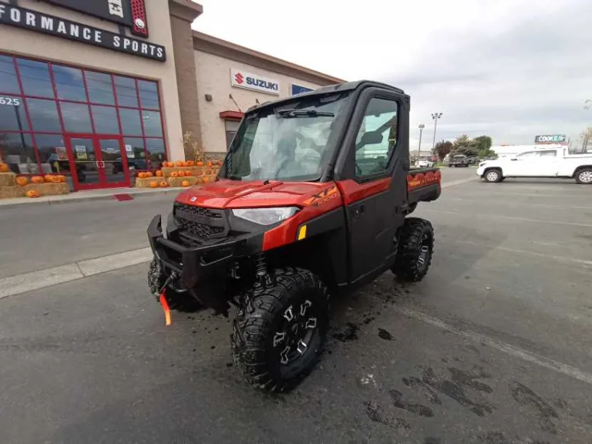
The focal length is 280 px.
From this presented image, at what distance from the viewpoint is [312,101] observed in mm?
2666

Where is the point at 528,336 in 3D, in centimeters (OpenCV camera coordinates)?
(222, 109, 270)

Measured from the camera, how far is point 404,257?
358cm

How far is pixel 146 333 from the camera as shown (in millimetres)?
2846

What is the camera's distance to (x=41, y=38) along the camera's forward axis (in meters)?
11.4

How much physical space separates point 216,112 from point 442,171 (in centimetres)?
2447

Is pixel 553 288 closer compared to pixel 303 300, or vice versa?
pixel 303 300

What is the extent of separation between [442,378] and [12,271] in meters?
5.91

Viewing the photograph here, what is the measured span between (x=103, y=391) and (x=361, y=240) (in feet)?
7.74

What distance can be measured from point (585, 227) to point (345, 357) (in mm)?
7497

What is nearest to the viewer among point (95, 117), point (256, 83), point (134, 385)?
point (134, 385)

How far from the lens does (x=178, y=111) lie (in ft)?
51.1

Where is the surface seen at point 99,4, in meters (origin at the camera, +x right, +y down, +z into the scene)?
(-8.44, -9.37, 12.18)

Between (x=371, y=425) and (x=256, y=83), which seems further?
(x=256, y=83)

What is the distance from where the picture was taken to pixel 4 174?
975 centimetres

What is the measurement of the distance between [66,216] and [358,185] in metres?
9.27

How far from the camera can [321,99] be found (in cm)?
262

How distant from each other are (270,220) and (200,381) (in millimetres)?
1402

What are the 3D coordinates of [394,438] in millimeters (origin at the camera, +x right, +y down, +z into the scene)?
(602, 1325, 1735)

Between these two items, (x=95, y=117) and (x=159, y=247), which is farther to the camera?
(x=95, y=117)

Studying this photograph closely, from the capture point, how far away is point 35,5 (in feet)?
36.1

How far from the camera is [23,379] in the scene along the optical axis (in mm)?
2242

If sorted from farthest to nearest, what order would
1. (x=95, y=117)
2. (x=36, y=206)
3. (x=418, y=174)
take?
(x=95, y=117)
(x=36, y=206)
(x=418, y=174)
